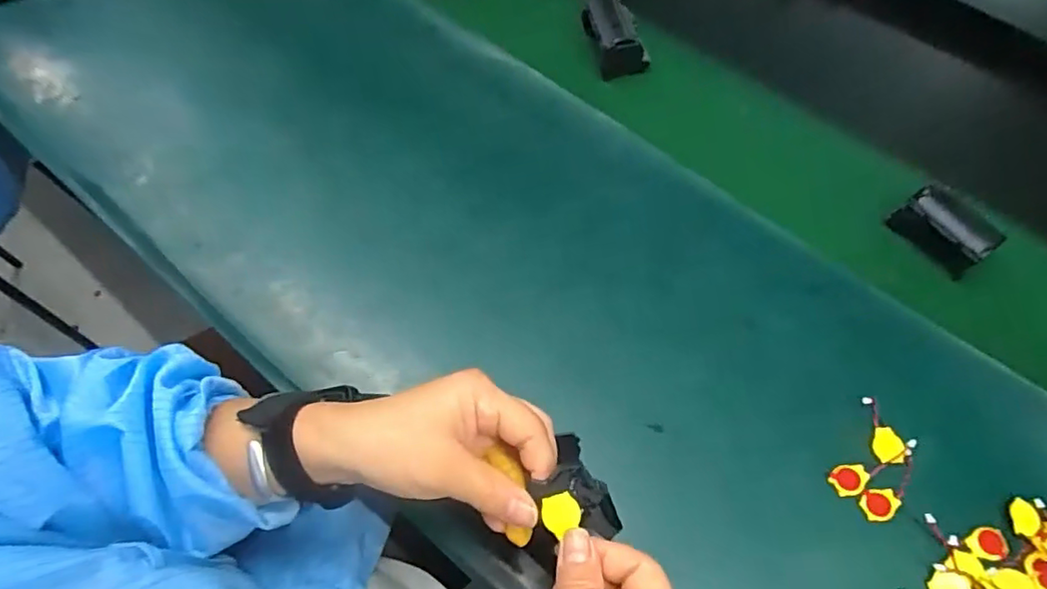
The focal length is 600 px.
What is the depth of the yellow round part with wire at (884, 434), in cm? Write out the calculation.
Opposite edges: (861, 401), (904, 461)
Real size ≈ 5.1 cm
Apparent size = √((904 − 861)² + (461 − 401)²) = 74 px
Distance = focal length × real size / apparent size = 600 × 5.1 / 74 = 41.4 cm
